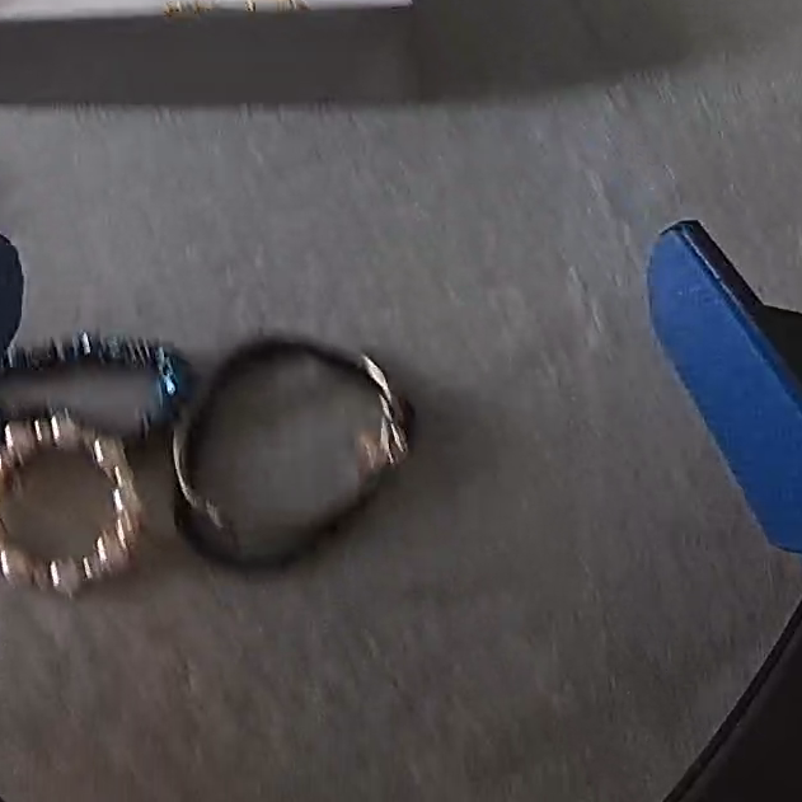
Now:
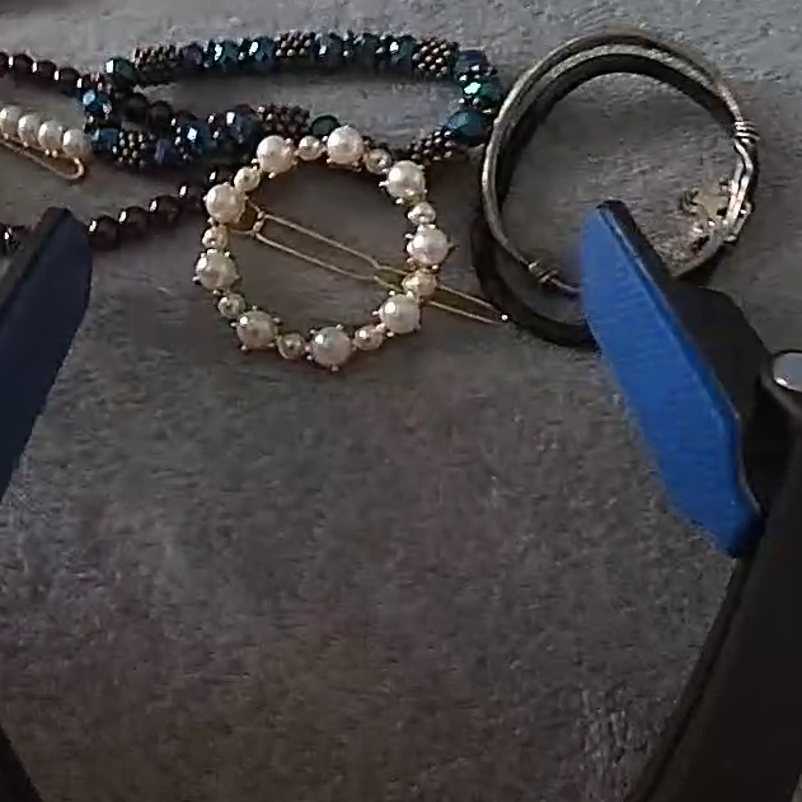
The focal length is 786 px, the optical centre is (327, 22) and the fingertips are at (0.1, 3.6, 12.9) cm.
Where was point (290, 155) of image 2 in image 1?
[30, 441]
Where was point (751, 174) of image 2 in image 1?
[401, 432]
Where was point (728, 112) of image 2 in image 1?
[376, 384]
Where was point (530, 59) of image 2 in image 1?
[217, 352]
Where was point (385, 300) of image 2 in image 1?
[101, 547]
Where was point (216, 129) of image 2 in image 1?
out of view
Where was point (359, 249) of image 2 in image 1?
[85, 508]
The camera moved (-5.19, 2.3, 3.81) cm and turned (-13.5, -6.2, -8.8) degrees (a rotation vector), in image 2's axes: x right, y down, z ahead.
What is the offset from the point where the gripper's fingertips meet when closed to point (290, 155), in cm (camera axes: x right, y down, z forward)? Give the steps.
In image 1: (30, 441)
Lens distortion: too large to triangulate
Estimated depth ≈ 12.8 cm
Right of the camera = (x - centre x) · depth / focal length = (290 - 327) · 12.8 / 786 = -0.6 cm
Down from the camera = (y - centre y) · depth / focal length = (155 - 22) · 12.8 / 786 = 2.2 cm
From the fingertips = (right, down, depth) - fingertips = (-0.6, 2.2, 12.8) - (0.1, 3.6, 12.9) = (-0.7, -1.4, -0.1) cm
Between the fingers? maybe
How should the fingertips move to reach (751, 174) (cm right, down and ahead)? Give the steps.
In image 1: (401, 432)
Lens distortion: too large to triangulate
Estimated depth ≈ 11.9 cm
Right of the camera ≈ 7.3 cm
Down from the camera ≈ 2.6 cm
From the fingertips = (right, down, depth) - fingertips = (7.3, 2.6, 11.9) - (0.1, 3.6, 12.9) = (7.2, -1.0, -1.0) cm
Between the fingers? no
